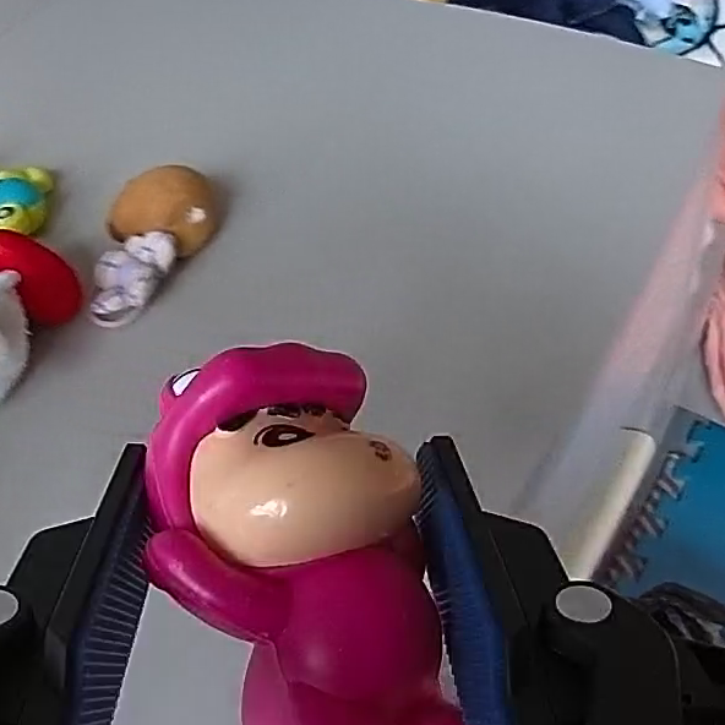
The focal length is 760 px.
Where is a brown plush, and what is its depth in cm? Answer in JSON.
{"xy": [174, 201], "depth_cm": 29.0}
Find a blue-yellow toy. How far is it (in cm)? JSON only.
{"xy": [4, 201], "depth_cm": 32.0}
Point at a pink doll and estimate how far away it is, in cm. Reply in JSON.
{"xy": [283, 516], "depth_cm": 9.1}
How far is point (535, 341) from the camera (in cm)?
24.3
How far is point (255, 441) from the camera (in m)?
0.099
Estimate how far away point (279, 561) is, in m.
0.093
